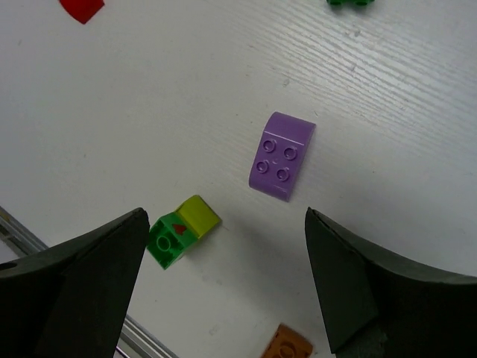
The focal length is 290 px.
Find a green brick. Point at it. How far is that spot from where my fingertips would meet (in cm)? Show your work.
Where the fingertips would meet: pixel (226, 216), depth ≈ 14.9 cm
Green brick: pixel (171, 238), depth ≈ 23.2 cm
Forward = object depth - fingertip depth = 23.2 - 14.9 = 8.3 cm
Right of the fingertips ≈ -4.7 cm
Down from the fingertips ≈ 2.7 cm
Straight-line distance = sqrt(forward^2 + right^2 + down^2) = sqrt(8.3^2 + (-4.7)^2 + 2.7^2) = 9.9 cm
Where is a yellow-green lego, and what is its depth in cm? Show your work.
Pixel: (194, 212)
Edge pixels: (185, 201), (210, 230)
Span in the image = sqrt((210 - 185)^2 + (230 - 201)^2) = 38 px
Actual span ≈ 3.2 cm
Distance = focal length * actual span / span in the image = 290 * 3.2 / 38 = 24.4 cm
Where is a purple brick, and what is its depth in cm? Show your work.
Pixel: (287, 134)
Edge pixels: (266, 193), (293, 117)
Span in the image = sqrt((293 - 266)^2 + (193 - 117)^2) = 81 px
Actual span ≈ 6.0 cm
Distance = focal length * actual span / span in the image = 290 * 6.0 / 81 = 21.5 cm
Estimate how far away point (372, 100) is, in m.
0.198
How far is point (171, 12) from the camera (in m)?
0.242
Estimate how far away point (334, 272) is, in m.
0.105
